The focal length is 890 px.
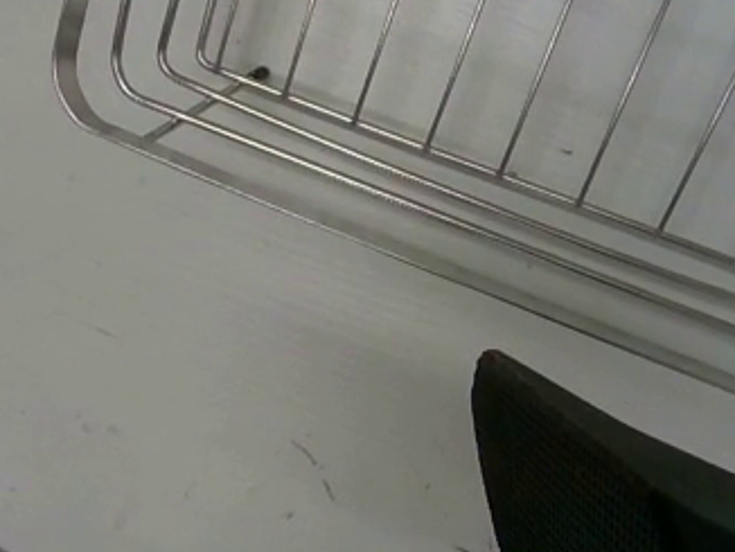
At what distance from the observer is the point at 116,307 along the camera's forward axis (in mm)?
424

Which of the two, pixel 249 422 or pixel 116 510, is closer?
pixel 249 422

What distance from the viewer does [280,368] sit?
412 mm

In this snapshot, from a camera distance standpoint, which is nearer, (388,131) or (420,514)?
(388,131)

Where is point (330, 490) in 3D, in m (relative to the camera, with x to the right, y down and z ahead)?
(-0.018, 0.102, 0.423)

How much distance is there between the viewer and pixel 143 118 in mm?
395

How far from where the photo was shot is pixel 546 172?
0.363m

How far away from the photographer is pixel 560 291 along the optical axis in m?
0.373

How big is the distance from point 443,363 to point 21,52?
0.798 ft

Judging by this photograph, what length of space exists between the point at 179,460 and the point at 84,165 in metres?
0.155

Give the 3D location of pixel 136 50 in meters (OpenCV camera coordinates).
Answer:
(-0.104, -0.102, 0.388)

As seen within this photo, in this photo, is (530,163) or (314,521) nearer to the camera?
(530,163)

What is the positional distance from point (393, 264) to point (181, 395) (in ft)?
0.418

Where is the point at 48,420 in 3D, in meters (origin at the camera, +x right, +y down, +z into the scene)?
(-0.169, 0.077, 0.452)

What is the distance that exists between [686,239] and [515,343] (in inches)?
3.08

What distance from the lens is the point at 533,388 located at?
12.6cm

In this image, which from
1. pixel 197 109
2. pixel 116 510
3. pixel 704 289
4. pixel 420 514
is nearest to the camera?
pixel 704 289

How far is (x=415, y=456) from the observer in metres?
0.408

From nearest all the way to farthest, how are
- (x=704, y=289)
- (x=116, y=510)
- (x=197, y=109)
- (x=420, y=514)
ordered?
(x=704, y=289), (x=197, y=109), (x=420, y=514), (x=116, y=510)

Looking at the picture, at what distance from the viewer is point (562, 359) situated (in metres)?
0.381

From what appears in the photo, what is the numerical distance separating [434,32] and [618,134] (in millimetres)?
82

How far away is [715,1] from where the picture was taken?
0.334 metres

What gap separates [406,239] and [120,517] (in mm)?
219
